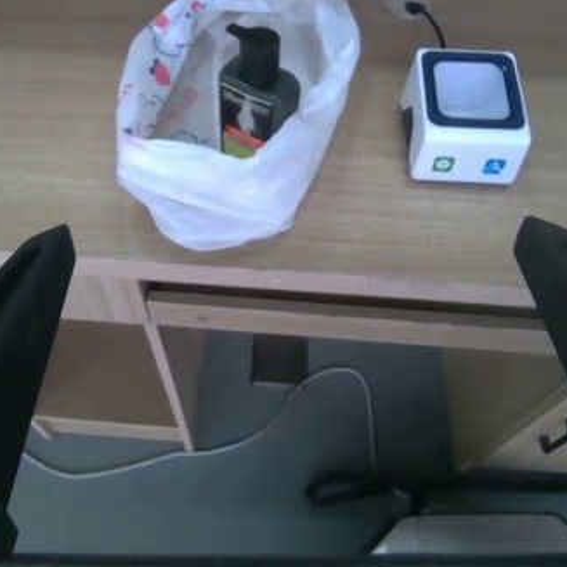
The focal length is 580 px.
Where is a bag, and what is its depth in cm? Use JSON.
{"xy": [222, 200], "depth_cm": 44.6}
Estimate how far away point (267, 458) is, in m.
1.09
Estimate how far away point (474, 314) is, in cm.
56.1
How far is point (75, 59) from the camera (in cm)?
62.7
